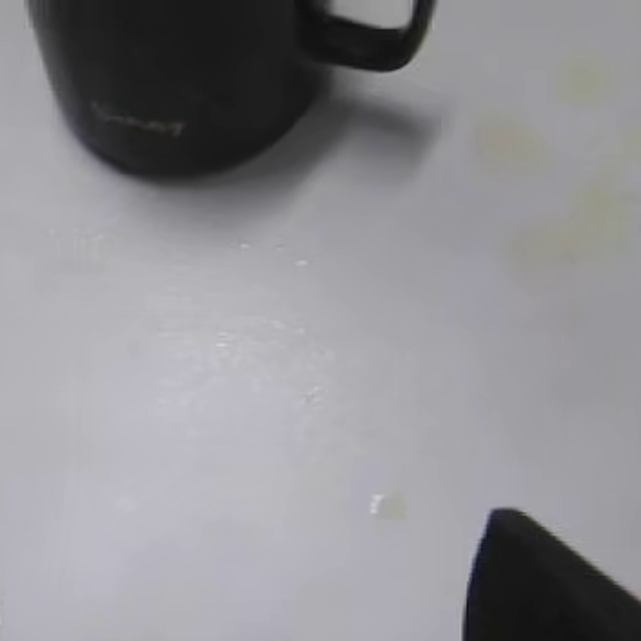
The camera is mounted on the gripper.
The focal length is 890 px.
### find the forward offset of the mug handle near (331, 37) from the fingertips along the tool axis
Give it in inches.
About 6.4 inches, forward only.

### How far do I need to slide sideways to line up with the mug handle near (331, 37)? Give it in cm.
Around 3.1 centimetres to the right.

